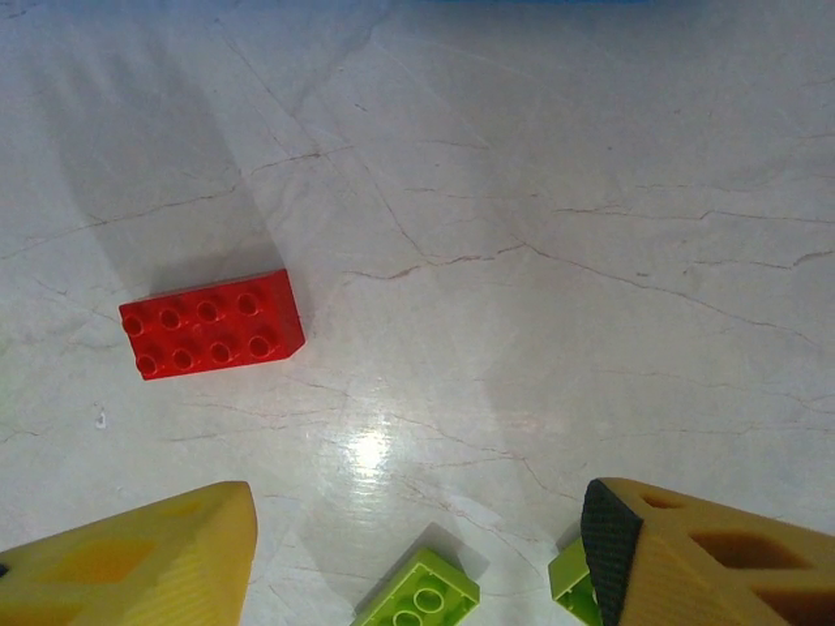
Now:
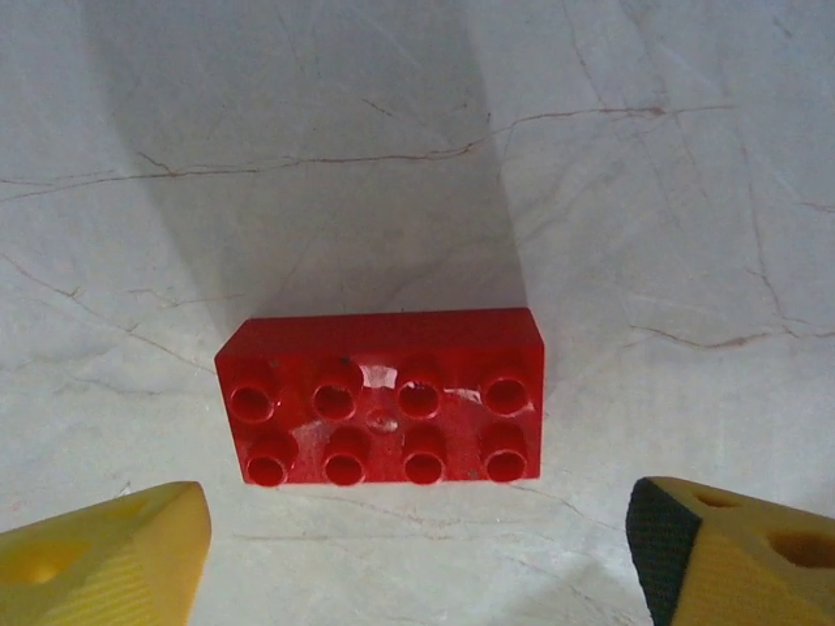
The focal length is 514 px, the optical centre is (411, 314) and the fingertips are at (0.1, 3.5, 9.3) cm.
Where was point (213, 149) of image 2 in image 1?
[120, 207]
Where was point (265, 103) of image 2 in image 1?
[139, 181]
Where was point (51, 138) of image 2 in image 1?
[49, 212]
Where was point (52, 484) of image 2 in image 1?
[64, 413]
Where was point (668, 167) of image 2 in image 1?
[331, 181]
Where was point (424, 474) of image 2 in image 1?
[220, 356]
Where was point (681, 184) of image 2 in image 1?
[341, 189]
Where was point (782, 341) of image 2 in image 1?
[428, 269]
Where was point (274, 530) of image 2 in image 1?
[185, 432]
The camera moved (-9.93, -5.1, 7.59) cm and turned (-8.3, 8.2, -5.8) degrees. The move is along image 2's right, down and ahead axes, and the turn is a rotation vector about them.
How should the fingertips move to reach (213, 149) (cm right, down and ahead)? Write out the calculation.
Match in image 1: (120, 207)
Lens distortion: small
Without the rotation = (120, 207) rotated by (8.3, -8.2, 5.8) degrees = (14, 73)
Disparity in x = 14 - 213 = -199 px
Pixels from centre = 14 - 411 = -397 px
Depth = (focal length * move right - pixels from centre * move ahead) / disparity = (514 * (-9.93) - (-397) * 7.59) / (-199) = (-5104.02 - (-3013.23)) / (-199) = -2090.79 / (-199) = 10.5 cm
Right of the camera = (x - centre x) * depth / focal length = (213 - 411) * 10.5 / 514 = -4.0 cm
Down from the camera = (y - centre y) * depth / focal length = (149 - 314) * 10.5 / 514 = -3.4 cm
From the fingertips = (right, down, depth) - fingertips = (-4.0, -3.4, 10.5) - (0.1, 3.5, 9.3) = (-4.1, -6.9, 1.2) cm
Is that point where the fingertips would close? no
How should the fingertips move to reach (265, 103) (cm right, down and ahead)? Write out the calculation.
Match in image 1: (139, 181)
Lens distortion: small
Without the rotation = (139, 181) rotated by (8.3, -8.2, 5.8) degrees = (38, 45)
Disparity in x = 38 - 265 = -227 px
Pixels from centre = 38 - 411 = -373 px
Depth = (focal length * move right - pixels from centre * move ahead) / disparity = (514 * (-9.93) - (-373) * 7.59) / (-227) = (-5104.02 - (-2831.07)) / (-227) = -2272.95 / (-227) = 10.0 cm
Right of the camera = (x - centre x) * depth / focal length = (265 - 411) * 10.0 / 514 = -2.8 cm
Down from the camera = (y - centre y) * depth / focal length = (103 - 314) * 10.0 / 514 = -4.1 cm
From the fingertips = (right, down, depth) - fingertips = (-2.8, -4.1, 10.0) - (0.1, 3.5, 9.3) = (-2.9, -7.6, 0.7) cm
Is that point where the fingertips would close? no
